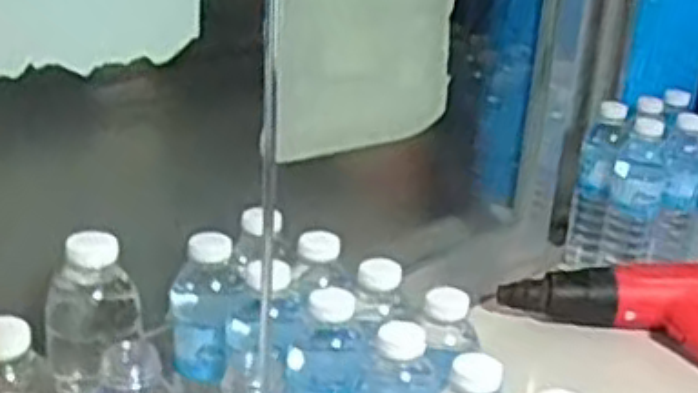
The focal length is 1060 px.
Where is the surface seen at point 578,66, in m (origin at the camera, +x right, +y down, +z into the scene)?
(0.291, -0.165, 1.327)

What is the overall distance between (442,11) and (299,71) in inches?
7.35

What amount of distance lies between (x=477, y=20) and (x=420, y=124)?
42.0cm

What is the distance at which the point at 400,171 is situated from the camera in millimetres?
1313

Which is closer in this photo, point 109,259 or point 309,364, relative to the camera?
point 109,259

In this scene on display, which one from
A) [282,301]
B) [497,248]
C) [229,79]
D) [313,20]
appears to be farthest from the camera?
[497,248]

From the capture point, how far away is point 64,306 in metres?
0.72

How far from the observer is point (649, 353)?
41.73 inches

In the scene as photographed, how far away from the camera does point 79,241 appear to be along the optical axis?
26.84 inches

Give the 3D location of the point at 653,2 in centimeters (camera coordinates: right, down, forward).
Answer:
(36.6, -23.4, 125.8)

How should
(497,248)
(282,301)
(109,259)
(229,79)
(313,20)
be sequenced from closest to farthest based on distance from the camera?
1. (109,259)
2. (282,301)
3. (313,20)
4. (229,79)
5. (497,248)

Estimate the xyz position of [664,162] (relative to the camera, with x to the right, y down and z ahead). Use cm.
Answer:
(35.8, -3.9, 117.6)

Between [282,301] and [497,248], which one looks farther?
[497,248]

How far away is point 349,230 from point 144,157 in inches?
11.76

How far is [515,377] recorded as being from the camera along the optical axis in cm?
104.5

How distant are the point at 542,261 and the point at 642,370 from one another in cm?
24.8

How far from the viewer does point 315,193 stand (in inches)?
49.86

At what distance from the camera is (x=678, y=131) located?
1182mm

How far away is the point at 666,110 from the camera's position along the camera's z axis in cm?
121.1

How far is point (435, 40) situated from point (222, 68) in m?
0.22

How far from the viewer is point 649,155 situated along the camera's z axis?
1174mm

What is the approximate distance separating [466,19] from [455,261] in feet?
1.21

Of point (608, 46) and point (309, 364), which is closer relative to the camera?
point (309, 364)
